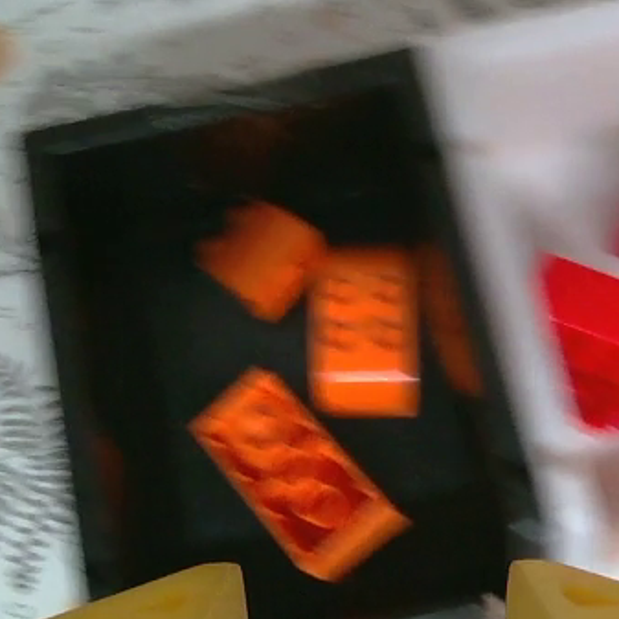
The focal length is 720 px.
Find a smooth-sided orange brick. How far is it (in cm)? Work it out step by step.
Location: (364, 322)
Opposite edges: (363, 248), (363, 414)
Span in the image = 414 - 248 = 166 px
True span ~ 5.8 cm
Distance from the camera = focal length * true span / span in the image = 720 * 5.8 / 166 = 25.2 cm
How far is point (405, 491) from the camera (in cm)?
25.6
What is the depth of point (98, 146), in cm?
20.1
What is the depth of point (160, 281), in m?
0.27
